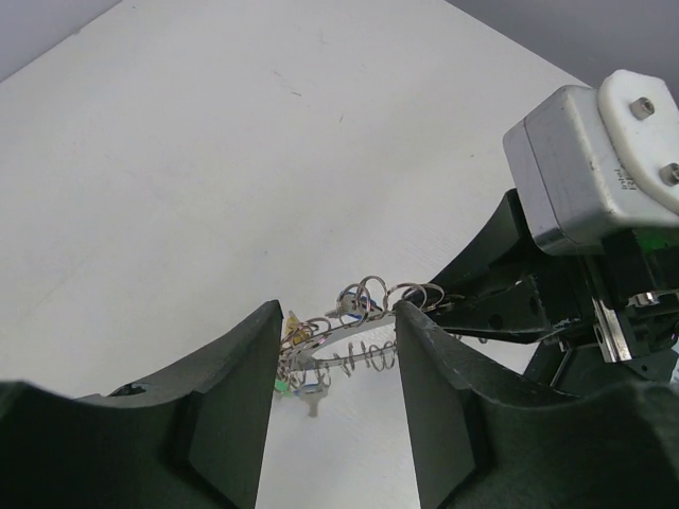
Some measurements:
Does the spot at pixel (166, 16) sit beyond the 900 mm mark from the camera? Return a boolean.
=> false
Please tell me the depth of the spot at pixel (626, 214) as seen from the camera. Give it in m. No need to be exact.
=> Around 0.10 m.
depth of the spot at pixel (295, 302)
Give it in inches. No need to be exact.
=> I'd estimate 17 in.
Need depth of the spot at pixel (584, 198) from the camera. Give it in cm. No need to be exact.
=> Roughly 10 cm.
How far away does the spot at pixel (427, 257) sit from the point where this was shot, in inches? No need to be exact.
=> Around 19 in.
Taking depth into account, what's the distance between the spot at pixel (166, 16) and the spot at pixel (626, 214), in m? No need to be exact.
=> I get 0.65 m.
